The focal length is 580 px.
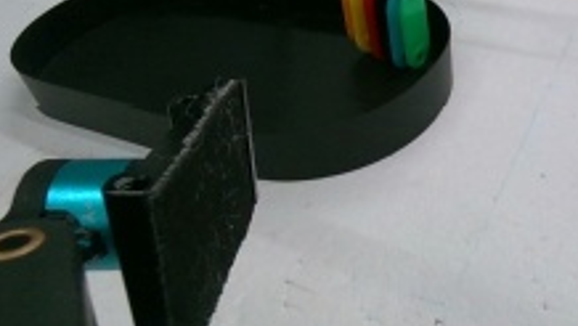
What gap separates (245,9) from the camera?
1.426ft

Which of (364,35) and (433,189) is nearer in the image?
(433,189)

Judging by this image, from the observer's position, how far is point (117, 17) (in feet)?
1.546

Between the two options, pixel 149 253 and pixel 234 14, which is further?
pixel 234 14

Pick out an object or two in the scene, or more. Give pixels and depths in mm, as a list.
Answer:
- black tray (226, 56): 390 mm
- coloured key tags (385, 17): 308 mm

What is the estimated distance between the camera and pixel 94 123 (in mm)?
352

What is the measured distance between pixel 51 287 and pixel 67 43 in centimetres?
42.2

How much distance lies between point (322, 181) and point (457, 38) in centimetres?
14.2

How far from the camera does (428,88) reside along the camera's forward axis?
0.276 m

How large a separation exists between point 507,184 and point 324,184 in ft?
0.280

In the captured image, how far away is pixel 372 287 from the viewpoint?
0.739 ft

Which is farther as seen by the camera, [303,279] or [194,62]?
[194,62]

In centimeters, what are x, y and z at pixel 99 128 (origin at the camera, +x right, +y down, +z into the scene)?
(-10.6, -2.0, 35.3)

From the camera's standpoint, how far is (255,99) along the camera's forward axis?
1.125 feet

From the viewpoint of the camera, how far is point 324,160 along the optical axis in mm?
273

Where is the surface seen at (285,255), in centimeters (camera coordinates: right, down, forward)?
(0.0, 3.9, 25.0)

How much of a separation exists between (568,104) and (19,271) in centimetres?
27.1

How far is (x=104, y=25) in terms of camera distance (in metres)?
0.469
